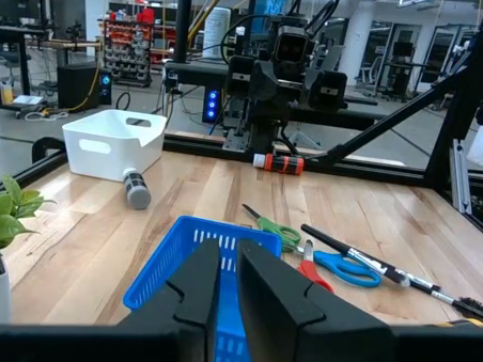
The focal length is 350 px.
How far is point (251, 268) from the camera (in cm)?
8.7
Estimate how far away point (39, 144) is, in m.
0.662
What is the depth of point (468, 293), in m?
0.397
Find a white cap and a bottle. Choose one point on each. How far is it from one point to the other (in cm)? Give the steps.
White cap: pixel (260, 157), depth ≈ 71.5 cm
Bottle: pixel (285, 164), depth ≈ 70.8 cm
Difference in the image plane ≈ 5.4 cm
Depth difference = 71.5 - 70.8 = 0.7 cm
Total distance = sqrt(difference in the image plane^2 + depth difference^2) = sqrt(5.4^2 + 0.7^2) = 5.4 cm
